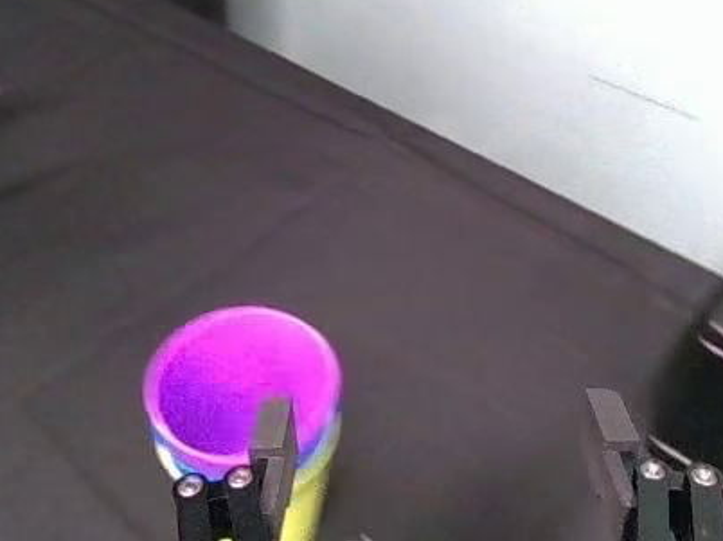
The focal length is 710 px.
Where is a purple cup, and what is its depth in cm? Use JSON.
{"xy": [232, 360], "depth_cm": 27.5}
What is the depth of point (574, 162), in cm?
80.0
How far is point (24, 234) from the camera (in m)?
0.443
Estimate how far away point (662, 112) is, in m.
0.701
